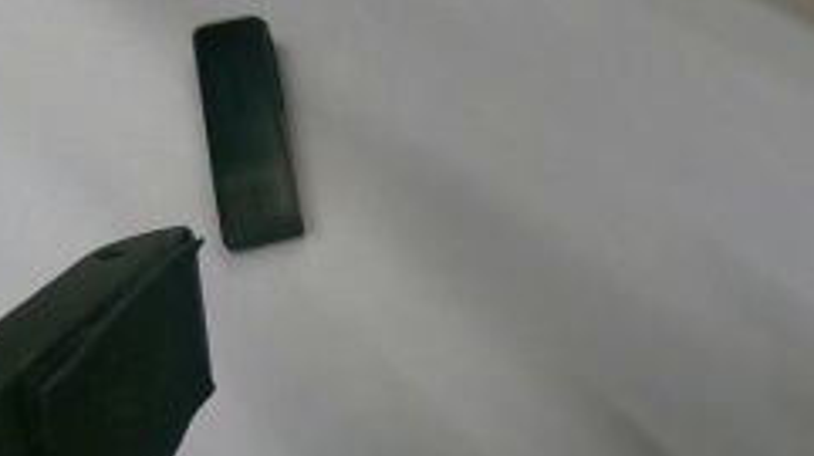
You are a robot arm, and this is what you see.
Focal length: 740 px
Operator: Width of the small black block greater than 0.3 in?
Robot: yes
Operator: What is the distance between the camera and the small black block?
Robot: 6.1 in
